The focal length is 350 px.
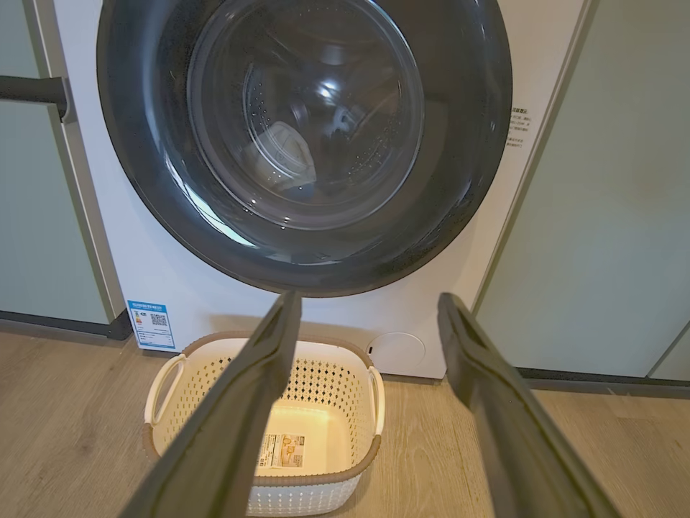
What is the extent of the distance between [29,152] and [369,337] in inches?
23.28

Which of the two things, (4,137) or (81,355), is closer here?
(4,137)

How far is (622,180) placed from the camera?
1.561ft

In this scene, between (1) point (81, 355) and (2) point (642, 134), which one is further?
(1) point (81, 355)

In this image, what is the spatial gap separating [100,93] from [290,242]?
28.9cm

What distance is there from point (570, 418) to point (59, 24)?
3.441 ft

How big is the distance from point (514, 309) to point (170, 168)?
0.586 metres

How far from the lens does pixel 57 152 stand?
50.4cm

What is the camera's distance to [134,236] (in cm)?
56.7

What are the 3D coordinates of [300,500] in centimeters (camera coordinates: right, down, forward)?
(-5.6, 30.6, 45.6)

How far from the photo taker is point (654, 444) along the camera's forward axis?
664mm

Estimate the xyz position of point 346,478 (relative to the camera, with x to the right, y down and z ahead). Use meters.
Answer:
(0.002, 0.260, 0.424)

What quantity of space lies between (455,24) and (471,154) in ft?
0.470

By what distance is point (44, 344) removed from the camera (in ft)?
2.408

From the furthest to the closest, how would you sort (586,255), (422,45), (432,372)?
(432,372), (586,255), (422,45)

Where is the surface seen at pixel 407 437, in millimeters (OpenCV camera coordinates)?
(111, 319, 632)

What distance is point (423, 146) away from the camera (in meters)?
0.445

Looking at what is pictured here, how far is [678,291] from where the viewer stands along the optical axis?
22.69 inches

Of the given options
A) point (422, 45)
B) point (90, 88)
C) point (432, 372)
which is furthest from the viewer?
point (432, 372)

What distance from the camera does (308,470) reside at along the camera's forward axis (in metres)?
0.563

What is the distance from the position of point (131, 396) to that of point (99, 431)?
0.237 ft

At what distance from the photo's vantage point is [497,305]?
606mm

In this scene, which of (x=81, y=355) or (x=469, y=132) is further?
(x=81, y=355)
